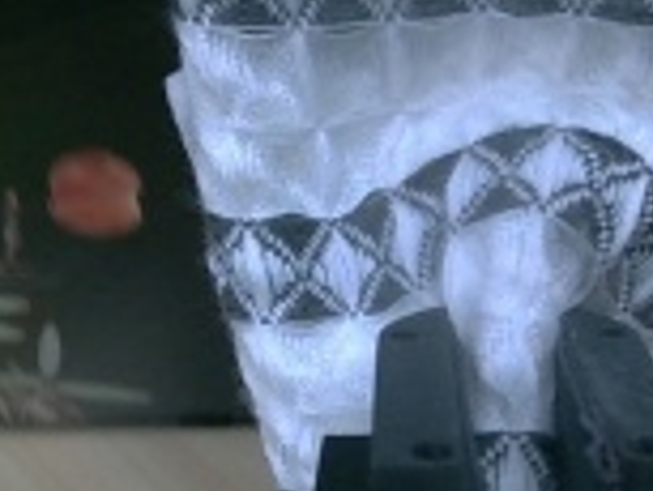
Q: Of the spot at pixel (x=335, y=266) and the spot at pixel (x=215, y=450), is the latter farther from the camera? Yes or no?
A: yes
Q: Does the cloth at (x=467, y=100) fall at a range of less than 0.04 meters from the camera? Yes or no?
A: no
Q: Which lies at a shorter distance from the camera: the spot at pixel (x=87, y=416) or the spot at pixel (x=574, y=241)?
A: the spot at pixel (x=574, y=241)
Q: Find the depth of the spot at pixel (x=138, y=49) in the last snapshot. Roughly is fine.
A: 0.15 meters
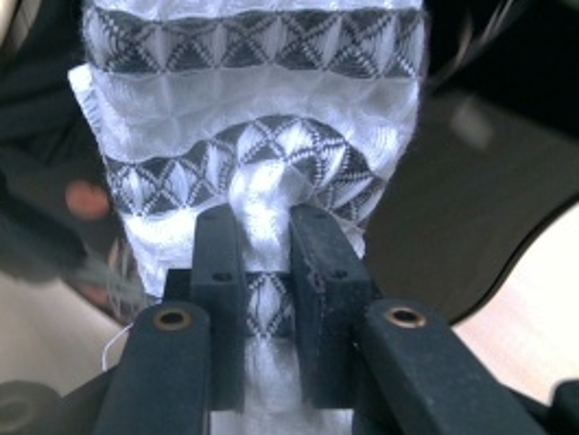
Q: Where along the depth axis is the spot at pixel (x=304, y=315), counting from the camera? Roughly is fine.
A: 0.08 meters
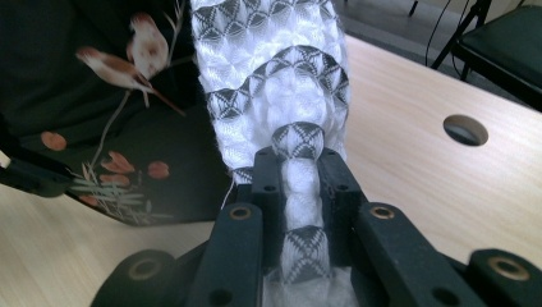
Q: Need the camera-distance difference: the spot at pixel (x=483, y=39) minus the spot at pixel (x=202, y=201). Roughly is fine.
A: 0.58 meters
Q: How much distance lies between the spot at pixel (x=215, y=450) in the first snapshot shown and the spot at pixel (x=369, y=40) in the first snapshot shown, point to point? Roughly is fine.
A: 0.14 meters
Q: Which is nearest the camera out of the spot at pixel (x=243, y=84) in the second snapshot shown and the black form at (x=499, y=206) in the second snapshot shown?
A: the spot at pixel (x=243, y=84) in the second snapshot shown
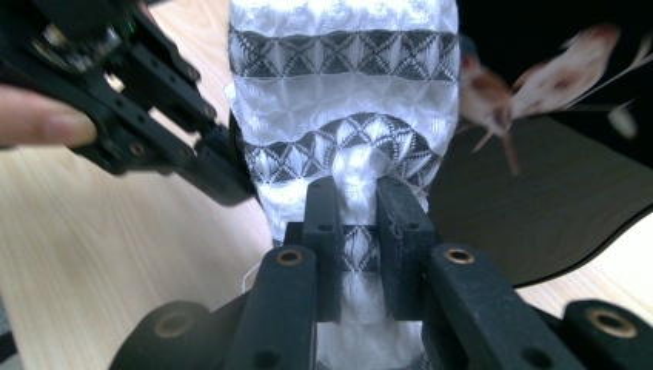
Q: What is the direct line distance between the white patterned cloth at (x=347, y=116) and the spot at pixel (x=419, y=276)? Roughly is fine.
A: 0.05 meters
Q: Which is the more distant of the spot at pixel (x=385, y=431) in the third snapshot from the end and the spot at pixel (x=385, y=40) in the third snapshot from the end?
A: the spot at pixel (x=385, y=40) in the third snapshot from the end
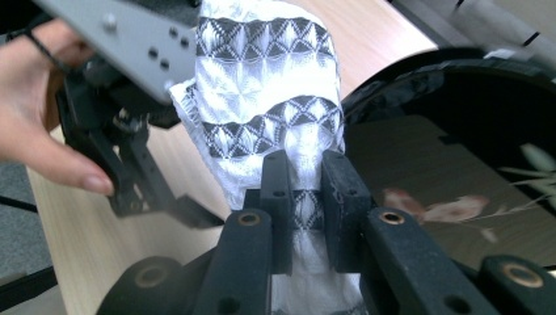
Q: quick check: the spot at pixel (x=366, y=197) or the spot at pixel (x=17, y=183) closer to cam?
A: the spot at pixel (x=366, y=197)
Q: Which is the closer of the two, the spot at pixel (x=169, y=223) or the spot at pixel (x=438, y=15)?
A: the spot at pixel (x=169, y=223)
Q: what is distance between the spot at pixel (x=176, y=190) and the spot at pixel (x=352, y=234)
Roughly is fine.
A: 0.28 meters
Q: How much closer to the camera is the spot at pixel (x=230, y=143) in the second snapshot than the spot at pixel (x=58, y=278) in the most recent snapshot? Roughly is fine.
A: 0.17 meters
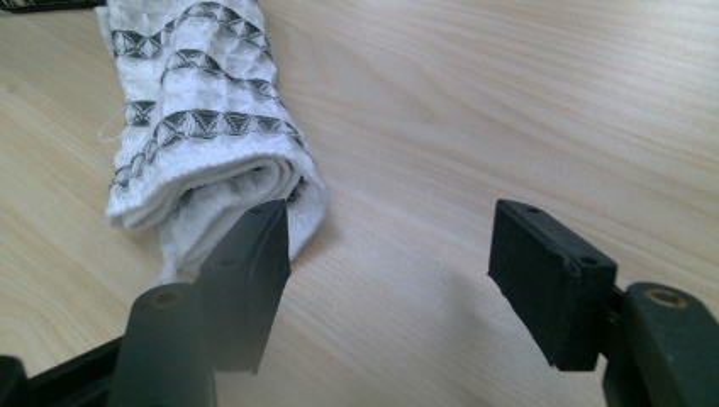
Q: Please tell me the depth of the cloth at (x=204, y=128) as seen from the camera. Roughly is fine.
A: 0.13 meters
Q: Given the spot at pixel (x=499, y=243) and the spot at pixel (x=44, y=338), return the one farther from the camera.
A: the spot at pixel (x=44, y=338)
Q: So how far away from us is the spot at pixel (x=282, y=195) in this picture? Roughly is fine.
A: 0.14 meters
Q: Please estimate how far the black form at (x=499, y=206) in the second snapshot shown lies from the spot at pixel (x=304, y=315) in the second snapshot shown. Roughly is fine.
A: 0.11 meters
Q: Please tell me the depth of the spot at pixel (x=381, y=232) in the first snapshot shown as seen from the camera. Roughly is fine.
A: 0.10 meters
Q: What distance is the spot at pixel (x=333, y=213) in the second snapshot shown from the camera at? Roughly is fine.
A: 0.11 meters
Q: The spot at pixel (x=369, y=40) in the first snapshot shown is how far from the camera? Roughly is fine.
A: 0.10 meters
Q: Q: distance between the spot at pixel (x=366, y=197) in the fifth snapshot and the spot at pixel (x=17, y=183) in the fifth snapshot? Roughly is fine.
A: 1.23 meters
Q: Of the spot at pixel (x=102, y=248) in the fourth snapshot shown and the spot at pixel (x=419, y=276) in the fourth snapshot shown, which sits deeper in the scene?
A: the spot at pixel (x=102, y=248) in the fourth snapshot shown
